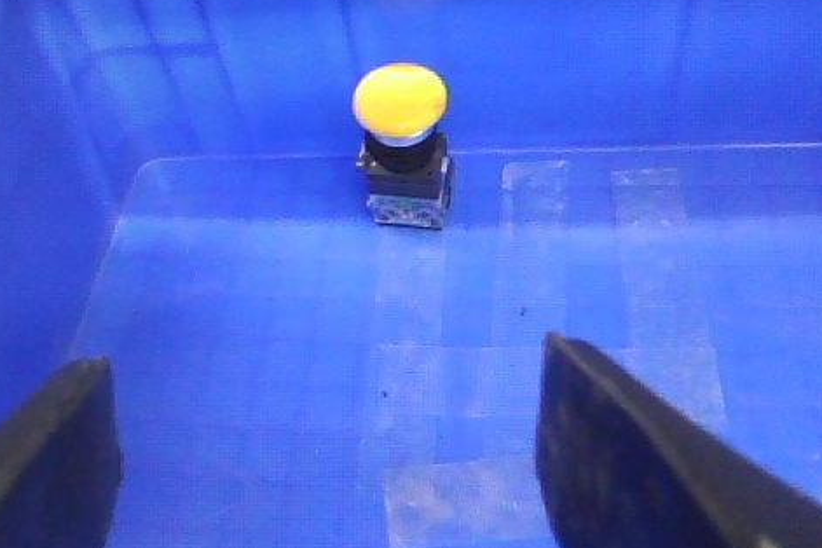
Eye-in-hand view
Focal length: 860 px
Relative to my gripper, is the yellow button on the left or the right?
Right

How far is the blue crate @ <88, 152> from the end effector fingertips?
About 324 millimetres

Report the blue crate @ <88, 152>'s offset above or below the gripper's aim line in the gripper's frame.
Down: 65 millimetres

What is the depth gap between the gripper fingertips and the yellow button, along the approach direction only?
About 245 millimetres

